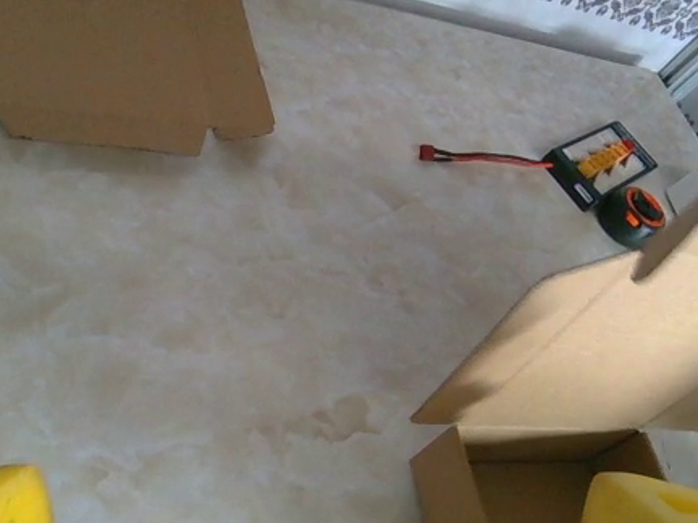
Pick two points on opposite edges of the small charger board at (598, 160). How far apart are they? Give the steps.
True size: about 6.4 cm
Opposite edges: (583, 136), (616, 188)
Size in pixels = sqrt((616 - 583)^2 + (188 - 136)^2) = 62 px
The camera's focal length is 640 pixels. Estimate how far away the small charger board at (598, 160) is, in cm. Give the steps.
Depth = focal length * true size / size in pixels = 640 * 6.4 / 62 = 66.1 cm
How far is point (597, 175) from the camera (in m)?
0.618
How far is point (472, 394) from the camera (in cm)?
31.7
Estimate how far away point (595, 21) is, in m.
0.784
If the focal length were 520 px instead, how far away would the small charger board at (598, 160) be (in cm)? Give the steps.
Depth = focal length * true size / size in pixels = 520 * 6.4 / 62 = 53.7 cm
